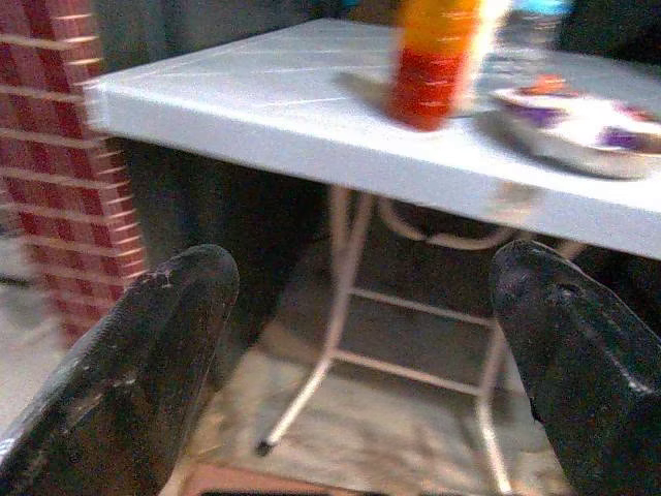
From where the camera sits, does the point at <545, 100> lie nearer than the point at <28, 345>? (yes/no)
yes
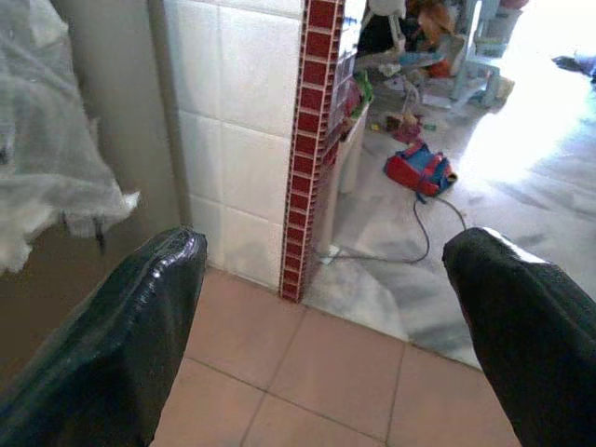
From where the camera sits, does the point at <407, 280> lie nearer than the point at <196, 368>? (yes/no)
no
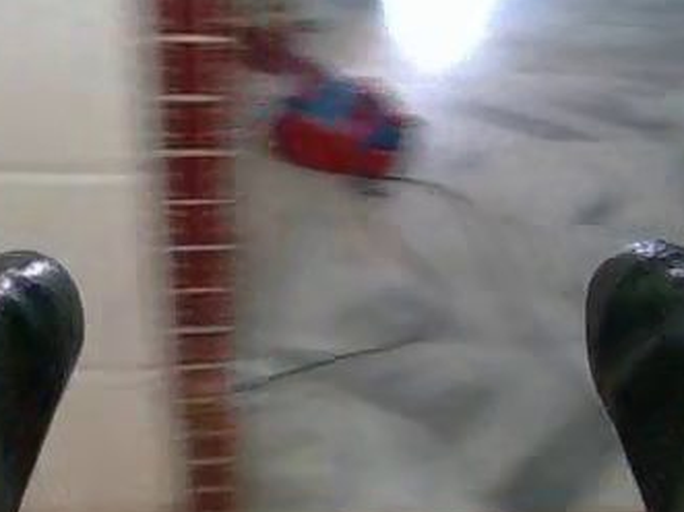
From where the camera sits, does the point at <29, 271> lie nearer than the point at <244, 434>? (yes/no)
yes
